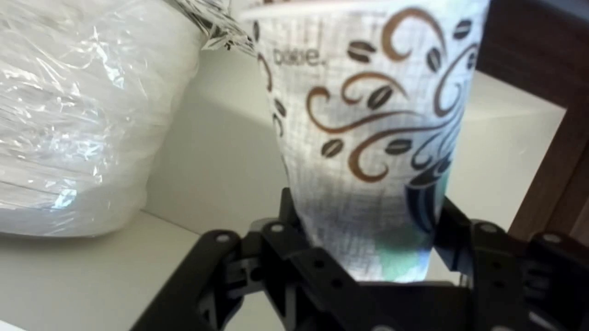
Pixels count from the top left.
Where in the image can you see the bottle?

I'd need a view that shows the bottle, and this one doesn't.

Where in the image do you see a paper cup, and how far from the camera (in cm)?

(368, 114), 10 cm

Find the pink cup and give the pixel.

The camera can't see the pink cup from here.

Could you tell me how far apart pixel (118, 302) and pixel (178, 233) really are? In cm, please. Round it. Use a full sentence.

The estimated distance from pixel (178, 233) to pixel (118, 302) is 18 cm.

